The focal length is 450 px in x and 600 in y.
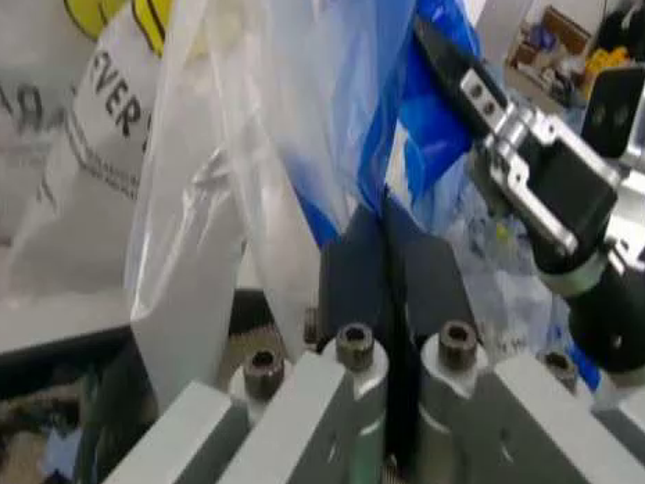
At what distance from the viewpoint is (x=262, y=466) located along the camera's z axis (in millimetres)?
63

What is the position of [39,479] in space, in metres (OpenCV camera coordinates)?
(-0.276, 0.174, 0.453)

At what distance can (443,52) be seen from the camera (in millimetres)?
235

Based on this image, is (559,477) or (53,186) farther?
(53,186)

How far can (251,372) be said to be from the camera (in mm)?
87

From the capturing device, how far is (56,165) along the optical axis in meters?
0.300

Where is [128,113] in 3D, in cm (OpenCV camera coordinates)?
(-13.2, -6.6, 30.9)

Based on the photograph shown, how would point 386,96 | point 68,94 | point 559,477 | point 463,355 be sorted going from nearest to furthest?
point 559,477 → point 463,355 → point 386,96 → point 68,94

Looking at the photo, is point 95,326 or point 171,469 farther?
point 95,326

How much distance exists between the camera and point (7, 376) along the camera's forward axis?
46.9 centimetres

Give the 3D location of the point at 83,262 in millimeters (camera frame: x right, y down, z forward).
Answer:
(-190, 12, 367)

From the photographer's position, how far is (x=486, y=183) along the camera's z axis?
252 mm

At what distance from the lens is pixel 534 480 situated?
66 millimetres

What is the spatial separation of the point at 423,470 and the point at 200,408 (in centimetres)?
4.5

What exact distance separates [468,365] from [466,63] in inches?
7.09

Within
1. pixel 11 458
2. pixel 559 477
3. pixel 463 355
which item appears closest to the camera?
pixel 559 477

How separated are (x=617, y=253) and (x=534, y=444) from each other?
23.0 centimetres

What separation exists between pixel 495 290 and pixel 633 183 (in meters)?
0.494

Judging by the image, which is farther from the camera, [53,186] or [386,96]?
[53,186]

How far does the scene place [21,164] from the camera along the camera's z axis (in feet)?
0.934

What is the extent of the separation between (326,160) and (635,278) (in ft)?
0.700

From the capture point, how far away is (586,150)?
0.778 feet

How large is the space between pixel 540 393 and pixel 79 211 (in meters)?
0.336
